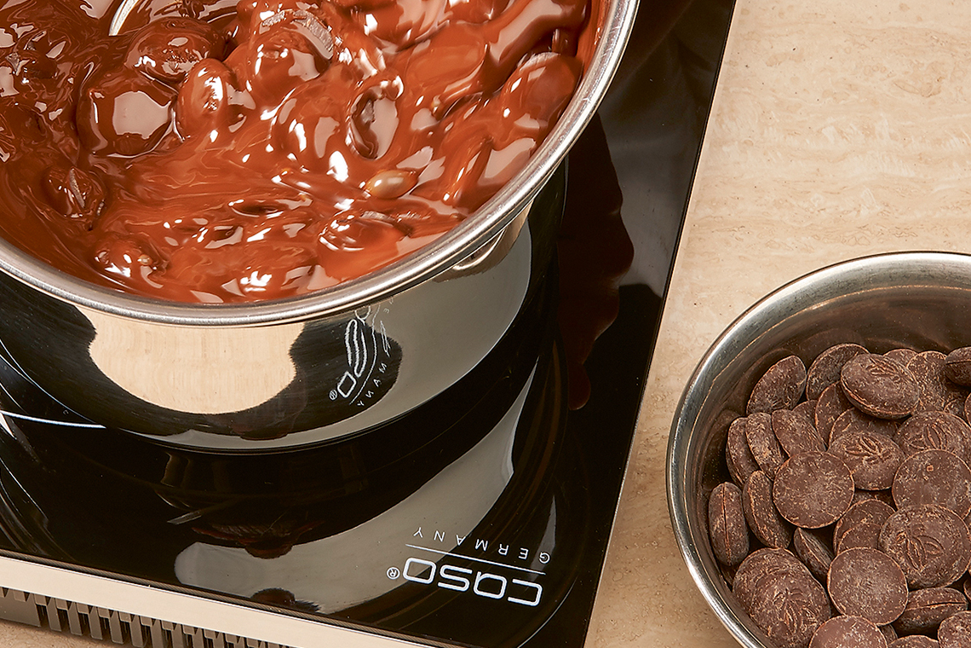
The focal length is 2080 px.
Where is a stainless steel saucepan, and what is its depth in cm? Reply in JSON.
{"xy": [276, 338], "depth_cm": 49.8}
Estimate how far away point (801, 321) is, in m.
0.556
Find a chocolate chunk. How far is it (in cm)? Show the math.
Position in the image: (780, 598)
Edges: (749, 552), (809, 645)
Span in the image = sqrt((809 - 749)**2 + (645 - 552)**2) = 111 px
Physical span ~ 2.8 cm
Depth = focal length * physical span / span in the image = 2080 * 2.8 / 111 = 52.5 cm
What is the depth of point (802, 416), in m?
0.556
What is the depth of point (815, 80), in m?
0.633
